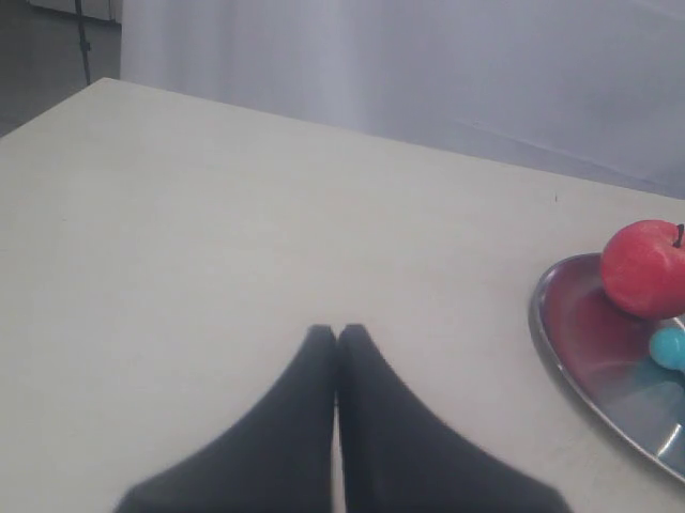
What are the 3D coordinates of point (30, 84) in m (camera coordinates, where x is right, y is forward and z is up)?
(-1.522, 2.615, 0.727)

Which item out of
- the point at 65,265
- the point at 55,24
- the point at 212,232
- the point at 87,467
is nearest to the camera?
the point at 87,467

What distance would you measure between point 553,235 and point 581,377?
211mm

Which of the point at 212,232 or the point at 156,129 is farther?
the point at 156,129

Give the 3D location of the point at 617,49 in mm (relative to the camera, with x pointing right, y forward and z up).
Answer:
(493, 950, 327)

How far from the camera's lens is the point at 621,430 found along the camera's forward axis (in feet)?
1.06

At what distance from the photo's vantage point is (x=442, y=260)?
468 mm

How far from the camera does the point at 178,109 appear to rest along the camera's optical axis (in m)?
0.64

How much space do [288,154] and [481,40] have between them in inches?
22.44

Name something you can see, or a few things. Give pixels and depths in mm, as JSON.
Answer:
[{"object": "plate", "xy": [572, 346], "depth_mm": 387}, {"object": "bone", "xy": [670, 346], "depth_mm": 382}]

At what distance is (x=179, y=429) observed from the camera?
0.952 ft

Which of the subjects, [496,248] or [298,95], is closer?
[496,248]

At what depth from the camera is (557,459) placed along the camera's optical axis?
1.022 feet

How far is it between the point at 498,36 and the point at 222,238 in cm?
75.4

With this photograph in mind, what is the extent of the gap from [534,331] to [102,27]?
139.15 inches

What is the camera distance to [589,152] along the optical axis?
104.6cm

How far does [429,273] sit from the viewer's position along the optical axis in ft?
1.47

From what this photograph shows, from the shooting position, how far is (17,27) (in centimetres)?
317.5
